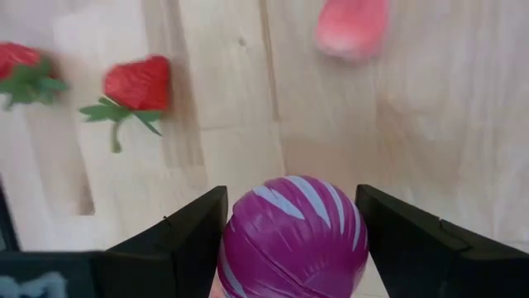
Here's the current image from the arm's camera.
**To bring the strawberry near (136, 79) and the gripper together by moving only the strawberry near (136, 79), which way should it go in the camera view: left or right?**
Right.

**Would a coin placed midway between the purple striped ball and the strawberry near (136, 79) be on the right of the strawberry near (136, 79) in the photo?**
Yes.

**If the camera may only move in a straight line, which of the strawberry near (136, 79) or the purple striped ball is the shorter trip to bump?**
The purple striped ball.

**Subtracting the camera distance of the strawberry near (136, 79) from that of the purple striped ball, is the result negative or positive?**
Negative.

